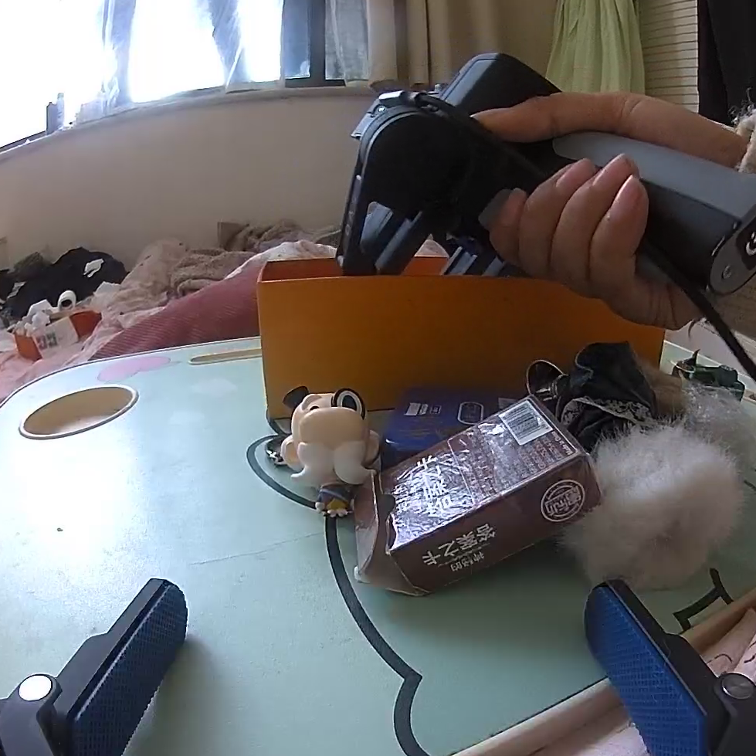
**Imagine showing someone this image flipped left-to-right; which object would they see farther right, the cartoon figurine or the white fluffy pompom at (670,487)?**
The cartoon figurine.

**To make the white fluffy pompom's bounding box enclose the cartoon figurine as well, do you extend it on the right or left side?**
Left.

